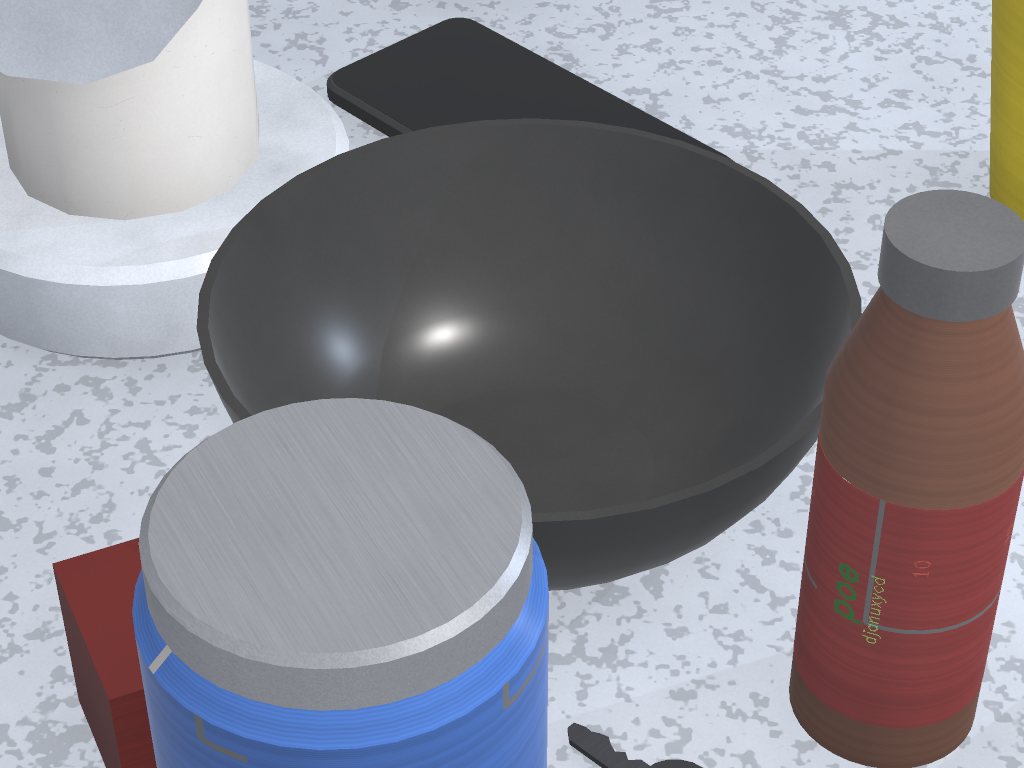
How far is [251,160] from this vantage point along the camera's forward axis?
66.3 centimetres

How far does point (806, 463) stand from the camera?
608mm

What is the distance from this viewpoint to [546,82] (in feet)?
2.471

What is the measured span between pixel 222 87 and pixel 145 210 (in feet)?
0.146

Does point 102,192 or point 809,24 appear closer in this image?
point 102,192

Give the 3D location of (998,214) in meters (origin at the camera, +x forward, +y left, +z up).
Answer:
(0.450, -0.103, 0.036)

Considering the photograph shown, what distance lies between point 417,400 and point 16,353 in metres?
0.127

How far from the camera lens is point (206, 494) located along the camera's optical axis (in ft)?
1.359

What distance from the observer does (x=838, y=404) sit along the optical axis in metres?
0.468

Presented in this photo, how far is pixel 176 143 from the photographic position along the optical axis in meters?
0.630

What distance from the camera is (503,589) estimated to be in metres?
0.396

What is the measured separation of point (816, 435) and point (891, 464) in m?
0.073

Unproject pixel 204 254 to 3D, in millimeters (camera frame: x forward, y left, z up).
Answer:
(628, 91, 38)

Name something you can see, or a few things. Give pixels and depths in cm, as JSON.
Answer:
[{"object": "bowl", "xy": [550, 320], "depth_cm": 63.7}]

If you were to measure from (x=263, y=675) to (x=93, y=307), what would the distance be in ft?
0.874

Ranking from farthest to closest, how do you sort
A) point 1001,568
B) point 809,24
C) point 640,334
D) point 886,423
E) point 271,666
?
1. point 809,24
2. point 640,334
3. point 1001,568
4. point 886,423
5. point 271,666

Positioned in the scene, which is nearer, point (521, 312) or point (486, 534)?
point (486, 534)

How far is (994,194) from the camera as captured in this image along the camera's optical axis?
2.306 ft
